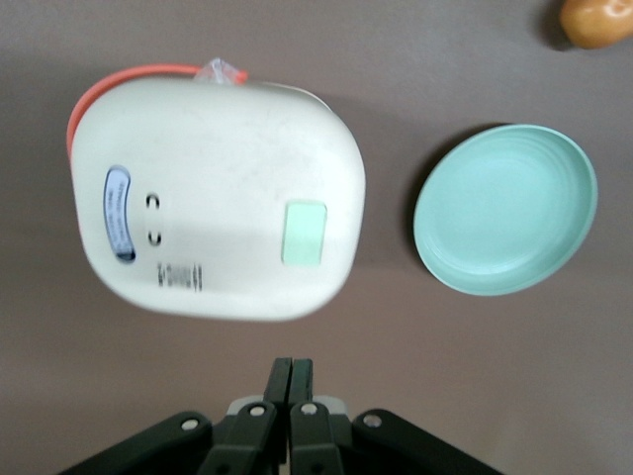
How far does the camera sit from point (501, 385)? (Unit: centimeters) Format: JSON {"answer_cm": 55.0}
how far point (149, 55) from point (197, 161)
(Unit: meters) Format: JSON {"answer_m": 0.214}
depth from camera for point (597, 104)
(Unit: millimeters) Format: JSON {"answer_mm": 394}
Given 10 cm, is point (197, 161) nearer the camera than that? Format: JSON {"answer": false}
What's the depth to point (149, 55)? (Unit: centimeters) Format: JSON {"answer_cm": 36.4}
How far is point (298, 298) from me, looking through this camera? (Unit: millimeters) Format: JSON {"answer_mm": 266}
